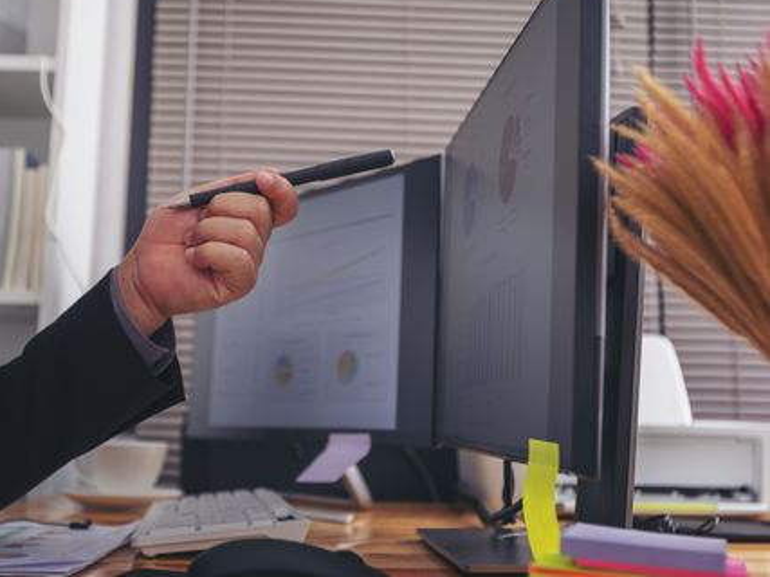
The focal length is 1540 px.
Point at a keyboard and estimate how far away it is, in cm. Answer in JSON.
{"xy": [217, 522], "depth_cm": 130.3}
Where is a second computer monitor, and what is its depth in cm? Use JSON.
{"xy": [334, 320], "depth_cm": 172.2}
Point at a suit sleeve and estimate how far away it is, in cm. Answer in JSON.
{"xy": [11, 421], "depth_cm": 128.5}
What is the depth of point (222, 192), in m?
1.208
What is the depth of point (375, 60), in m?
2.376
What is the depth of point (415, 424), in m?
1.588
